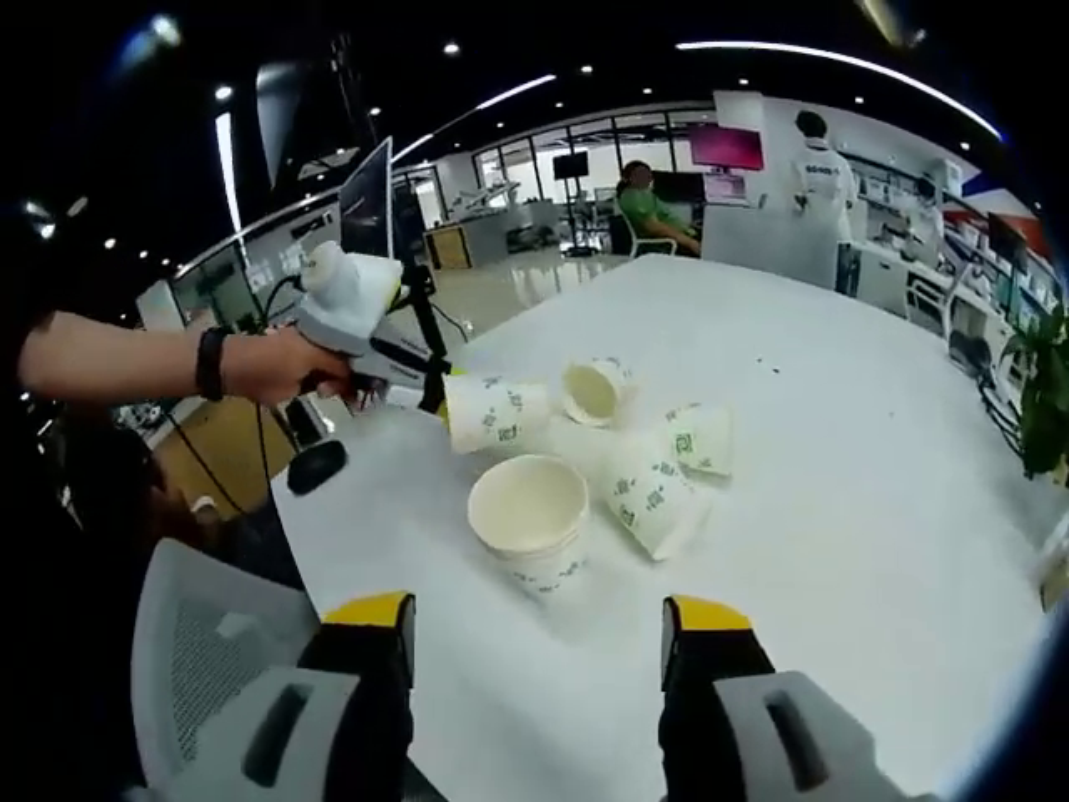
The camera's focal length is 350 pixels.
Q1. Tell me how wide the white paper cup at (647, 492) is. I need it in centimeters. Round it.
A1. 6 cm

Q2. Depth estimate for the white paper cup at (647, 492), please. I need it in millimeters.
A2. About 243 mm from the camera.

